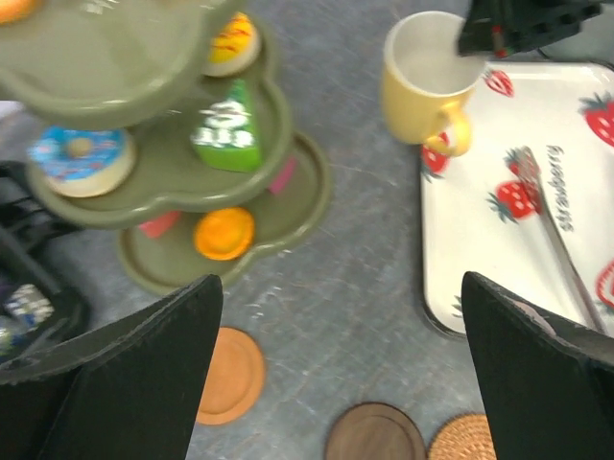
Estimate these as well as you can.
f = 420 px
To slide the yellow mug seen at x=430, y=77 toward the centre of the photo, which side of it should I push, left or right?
Right
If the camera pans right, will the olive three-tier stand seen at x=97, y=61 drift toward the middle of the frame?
No
